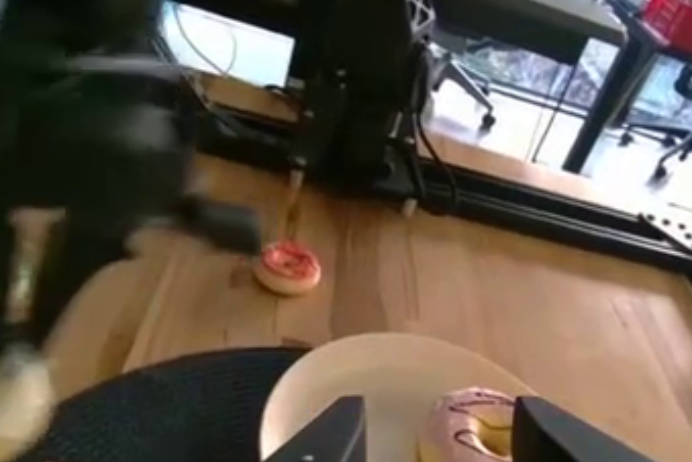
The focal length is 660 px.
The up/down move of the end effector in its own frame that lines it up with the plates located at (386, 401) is 5.8 inches down.
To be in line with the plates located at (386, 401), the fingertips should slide 0.5 inches left.
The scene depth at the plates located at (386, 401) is 16.5 inches.
